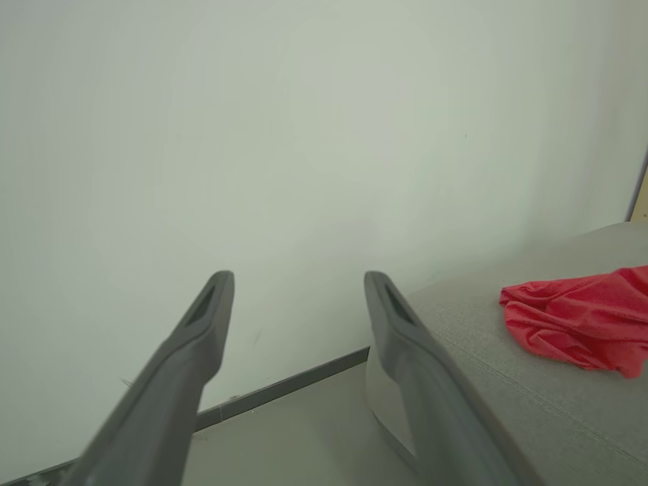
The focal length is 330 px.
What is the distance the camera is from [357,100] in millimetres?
714

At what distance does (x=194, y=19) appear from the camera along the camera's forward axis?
526 millimetres

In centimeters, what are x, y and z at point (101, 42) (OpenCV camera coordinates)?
(-33.3, -30.3, 47.1)

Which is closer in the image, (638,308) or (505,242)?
(638,308)

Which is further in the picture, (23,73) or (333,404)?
(333,404)

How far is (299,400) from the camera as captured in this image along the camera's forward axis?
0.839 m

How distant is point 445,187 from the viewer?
93.0 centimetres

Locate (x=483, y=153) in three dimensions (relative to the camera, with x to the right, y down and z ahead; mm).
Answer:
(458, -257, 971)

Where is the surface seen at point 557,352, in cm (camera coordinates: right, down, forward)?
(29.6, 13.9, 41.5)

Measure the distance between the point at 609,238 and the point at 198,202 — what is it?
38.32 inches

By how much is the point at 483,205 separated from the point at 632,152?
3.423ft

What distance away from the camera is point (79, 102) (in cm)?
47.9

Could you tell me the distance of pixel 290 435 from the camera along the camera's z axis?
737mm

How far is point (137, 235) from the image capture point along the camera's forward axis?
1.869ft

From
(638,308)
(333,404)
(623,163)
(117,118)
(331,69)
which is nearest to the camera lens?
(638,308)

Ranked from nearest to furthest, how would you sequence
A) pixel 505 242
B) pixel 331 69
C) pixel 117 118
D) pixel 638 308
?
pixel 638 308
pixel 117 118
pixel 331 69
pixel 505 242

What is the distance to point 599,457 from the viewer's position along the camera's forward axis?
34.0 cm

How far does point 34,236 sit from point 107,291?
0.146 metres

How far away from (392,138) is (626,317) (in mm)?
560

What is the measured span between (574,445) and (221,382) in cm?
65.0

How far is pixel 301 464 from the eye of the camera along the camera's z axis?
2.196 ft

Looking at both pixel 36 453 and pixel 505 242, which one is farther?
pixel 505 242

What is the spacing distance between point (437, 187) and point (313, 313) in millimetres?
479
